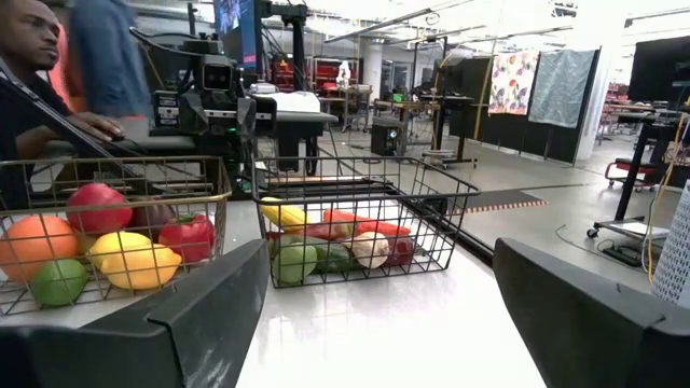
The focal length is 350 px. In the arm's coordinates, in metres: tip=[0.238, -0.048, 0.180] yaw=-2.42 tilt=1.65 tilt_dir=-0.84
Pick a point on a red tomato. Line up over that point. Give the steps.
Red tomato: pixel (101, 221)
Where the gripper would land: below the image
Error right in the image ≈ -0.298 m
Error up in the image ≈ 0.286 m
Image right, in the arm's axes = (cos(yaw), sin(yaw)) = (cos(-2.42), sin(-2.42)) = (-0.751, -0.661)
Image up, in the arm's axes = (-sin(yaw), cos(yaw)) = (0.661, -0.751)
Move = error right · image right + error up · image up = -0.298 · (-0.751, -0.661) + 0.286 · (0.661, -0.751) = (0.413, -0.018) m
New position = tip + move = (0.238, -0.048) + (0.413, -0.018) = (0.651, -0.066) m
Distance to move = √(0.413² + (-0.018)²) = 0.413 m
Lined up to begin with (within 0.02 m)? 0.413 ≥ 0.02, so no
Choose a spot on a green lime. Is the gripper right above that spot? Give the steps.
Green lime: pixel (56, 285)
Where the gripper would land: below the image
Error right in the image ≈ -0.310 m
Error up in the image ≈ 0.224 m
Image right, in the arm's axes = (cos(yaw), sin(yaw)) = (cos(-2.42), sin(-2.42)) = (-0.751, -0.661)
Image up, in the arm's axes = (-sin(yaw), cos(yaw)) = (0.661, -0.751)
Move = error right · image right + error up · image up = -0.310 · (-0.751, -0.661) + 0.224 · (0.661, -0.751) = (0.381, 0.037) m
New position = tip + move = (0.238, -0.048) + (0.381, 0.037) = (0.619, -0.011) m
Distance to move = √(0.381² + 0.037²) = 0.383 m
Lined up (within 0.02 m)? 0.383 ≥ 0.02, so no
